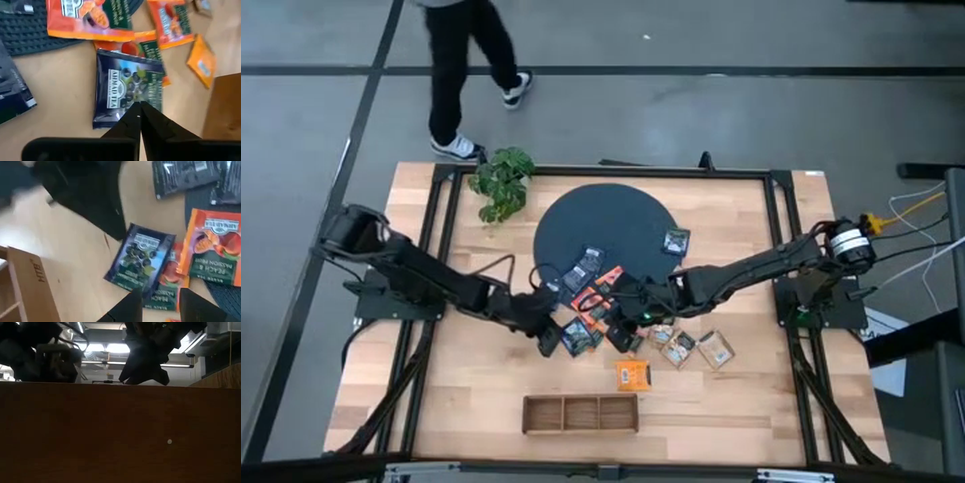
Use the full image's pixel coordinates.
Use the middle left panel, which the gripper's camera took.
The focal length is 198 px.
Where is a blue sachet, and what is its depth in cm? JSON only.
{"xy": [143, 260], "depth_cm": 22.2}
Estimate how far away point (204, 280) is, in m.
0.201
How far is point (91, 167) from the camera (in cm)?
17.0
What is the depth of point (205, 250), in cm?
20.3
